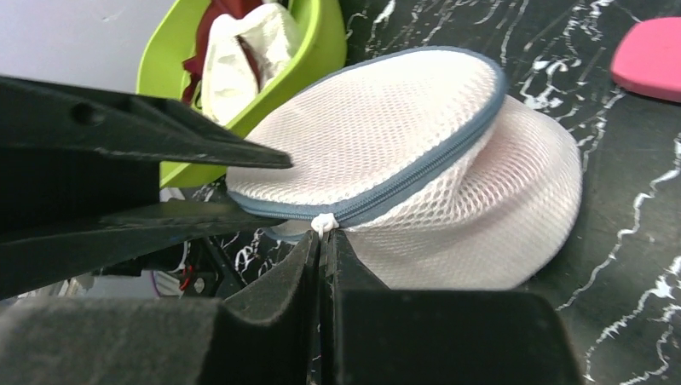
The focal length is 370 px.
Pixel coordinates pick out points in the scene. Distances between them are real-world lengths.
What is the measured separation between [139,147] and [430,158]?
0.112m

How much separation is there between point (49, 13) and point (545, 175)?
2.292 feet

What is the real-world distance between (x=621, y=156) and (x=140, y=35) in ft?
2.296

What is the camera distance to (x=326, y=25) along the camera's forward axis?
0.351 m

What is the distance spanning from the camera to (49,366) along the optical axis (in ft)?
0.097

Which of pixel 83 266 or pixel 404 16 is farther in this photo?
pixel 404 16

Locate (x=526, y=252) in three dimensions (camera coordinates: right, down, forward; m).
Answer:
(0.101, 0.033, 0.199)

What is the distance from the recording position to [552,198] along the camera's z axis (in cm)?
18.8

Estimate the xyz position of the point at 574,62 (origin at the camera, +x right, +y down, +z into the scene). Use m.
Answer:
(0.168, -0.093, 0.262)

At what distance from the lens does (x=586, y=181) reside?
0.800ft

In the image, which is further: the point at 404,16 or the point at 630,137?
the point at 404,16

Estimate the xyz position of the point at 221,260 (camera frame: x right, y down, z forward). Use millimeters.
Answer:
(-156, 89, 483)

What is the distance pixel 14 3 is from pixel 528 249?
71.7cm

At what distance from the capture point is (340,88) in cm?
20.8

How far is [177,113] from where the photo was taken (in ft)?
0.611

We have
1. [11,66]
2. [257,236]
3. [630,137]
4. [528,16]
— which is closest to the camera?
[630,137]

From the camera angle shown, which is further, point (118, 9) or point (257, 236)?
point (118, 9)

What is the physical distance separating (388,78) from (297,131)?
0.184 ft

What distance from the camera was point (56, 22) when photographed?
21.99 inches

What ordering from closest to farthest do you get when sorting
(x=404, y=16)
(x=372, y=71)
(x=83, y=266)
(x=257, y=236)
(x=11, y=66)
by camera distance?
(x=83, y=266) < (x=372, y=71) < (x=404, y=16) < (x=257, y=236) < (x=11, y=66)

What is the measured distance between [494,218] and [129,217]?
157 mm

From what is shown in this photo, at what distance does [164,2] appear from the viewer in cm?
62.3

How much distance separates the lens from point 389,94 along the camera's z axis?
189mm
